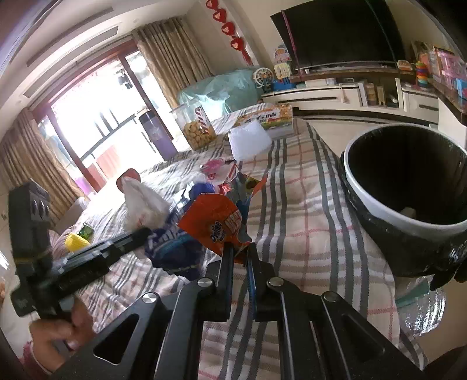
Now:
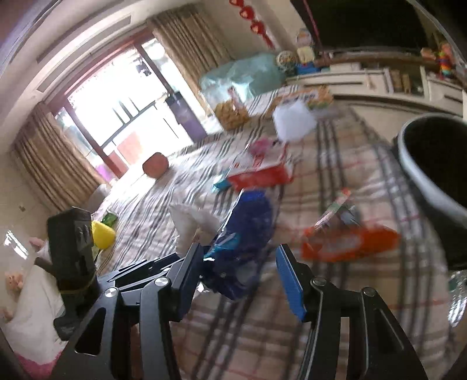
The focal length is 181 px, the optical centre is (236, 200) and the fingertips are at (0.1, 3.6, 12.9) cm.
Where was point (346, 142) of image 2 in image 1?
[294, 159]
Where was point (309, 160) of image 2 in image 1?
[258, 177]
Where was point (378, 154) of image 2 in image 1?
[321, 170]
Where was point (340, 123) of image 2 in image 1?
[293, 141]
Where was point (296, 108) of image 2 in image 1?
[250, 128]
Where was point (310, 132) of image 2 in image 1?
[264, 151]
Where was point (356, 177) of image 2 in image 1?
[296, 192]
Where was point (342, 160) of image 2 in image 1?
[287, 176]
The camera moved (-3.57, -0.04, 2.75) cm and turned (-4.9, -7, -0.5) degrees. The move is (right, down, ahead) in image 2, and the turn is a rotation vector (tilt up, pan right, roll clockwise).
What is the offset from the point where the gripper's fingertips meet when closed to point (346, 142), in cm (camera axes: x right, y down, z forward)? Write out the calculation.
Match in image 1: (294, 159)
Lens distortion: too large to triangulate
Depth ≈ 20.7 cm
Right of the camera ≈ 15.3 cm
Down from the camera ≈ -8.1 cm
Offset = (right, down, depth) - fingertips = (15.3, -8.1, 20.7) - (0.1, 3.6, 12.9) = (15.2, -11.7, 7.8) cm
Between the fingers? no
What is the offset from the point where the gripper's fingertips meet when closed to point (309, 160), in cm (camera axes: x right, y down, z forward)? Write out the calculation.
Match in image 1: (258, 177)
Lens distortion: too large to triangulate
Depth ≈ 21.8 cm
Right of the camera ≈ 9.5 cm
Down from the camera ≈ -5.3 cm
Offset = (right, down, depth) - fingertips = (9.5, -5.3, 21.8) - (0.1, 3.6, 12.9) = (9.4, -8.9, 8.9) cm
Between the fingers? no
